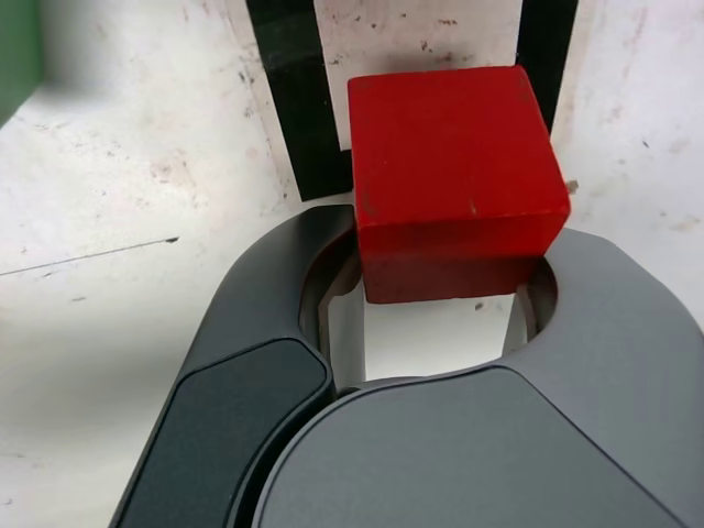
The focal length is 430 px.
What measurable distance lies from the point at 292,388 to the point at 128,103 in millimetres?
110

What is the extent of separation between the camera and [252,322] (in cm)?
8.0

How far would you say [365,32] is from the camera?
12.8 centimetres

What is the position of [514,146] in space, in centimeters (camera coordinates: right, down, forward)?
(3.3, -2.3, 8.5)

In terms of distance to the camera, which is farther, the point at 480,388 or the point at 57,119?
the point at 57,119

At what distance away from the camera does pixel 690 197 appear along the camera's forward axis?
206 millimetres

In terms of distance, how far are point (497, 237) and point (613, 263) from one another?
0.081ft

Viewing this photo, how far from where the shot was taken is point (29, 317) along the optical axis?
0.602 feet

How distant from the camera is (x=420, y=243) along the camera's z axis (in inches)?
3.33

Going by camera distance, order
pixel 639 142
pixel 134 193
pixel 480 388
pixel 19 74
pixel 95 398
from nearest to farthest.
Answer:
pixel 480 388 → pixel 19 74 → pixel 134 193 → pixel 639 142 → pixel 95 398

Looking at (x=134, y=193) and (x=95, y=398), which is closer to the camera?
(x=134, y=193)

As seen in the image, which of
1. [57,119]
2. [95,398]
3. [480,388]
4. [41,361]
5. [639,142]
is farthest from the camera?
[95,398]

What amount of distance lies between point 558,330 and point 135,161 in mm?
137

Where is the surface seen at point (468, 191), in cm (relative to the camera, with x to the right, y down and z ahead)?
(2.2, -1.4, 8.1)

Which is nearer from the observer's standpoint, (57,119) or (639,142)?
(57,119)

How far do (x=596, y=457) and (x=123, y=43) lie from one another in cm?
14.3

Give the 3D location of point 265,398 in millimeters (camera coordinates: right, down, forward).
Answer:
(-13, 21, 67)

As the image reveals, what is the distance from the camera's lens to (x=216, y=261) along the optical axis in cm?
18.1

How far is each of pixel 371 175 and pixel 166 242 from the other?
0.114 meters

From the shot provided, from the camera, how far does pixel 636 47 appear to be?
148 millimetres

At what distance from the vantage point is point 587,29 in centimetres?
14.0

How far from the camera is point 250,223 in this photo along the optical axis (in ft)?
0.559

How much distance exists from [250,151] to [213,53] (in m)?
0.033
